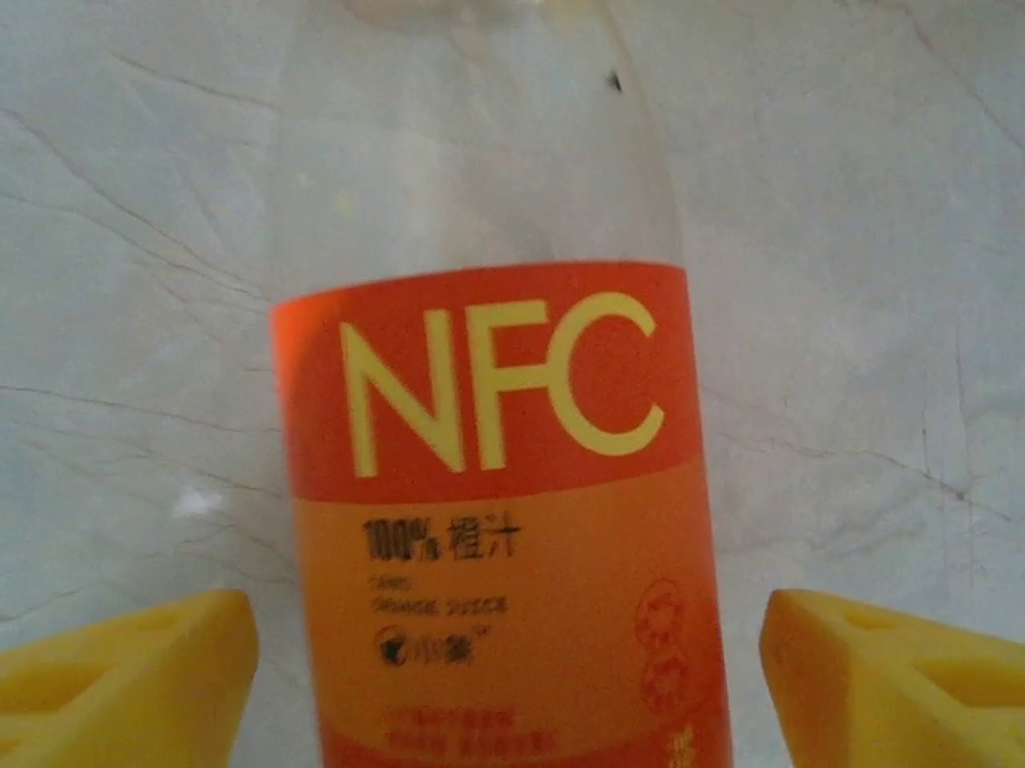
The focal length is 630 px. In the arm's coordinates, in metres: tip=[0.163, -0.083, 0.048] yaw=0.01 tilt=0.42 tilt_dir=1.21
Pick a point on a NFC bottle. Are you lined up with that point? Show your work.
NFC bottle: at (497, 482)
Going straight down, the gripper lands at: (508, 623)
Gap right in the image ≈ -0.006 m
Gap up in the image ≈ 0.028 m
Image right, in the arm's axes = (cos(yaw), sin(yaw)) = (cos(0.01), sin(0.01)) = (1.000, 0.010)
Image up, in the arm's axes = (-sin(yaw), cos(yaw)) = (-0.010, 1.000)
Move = gap right * image right + gap up * image up = -0.006 * (1.000, 0.010) + 0.028 * (-0.010, 1.000) = (-0.006, 0.028) m
Target = tip + move = (0.163, -0.083) + (-0.006, 0.028) = (0.157, -0.055) m
Length of the move = sqrt((-0.006)^2 + 0.028^2) = 0.029 m
Lined up (within 0.02 m)? 0.029 >= 0.02, so no
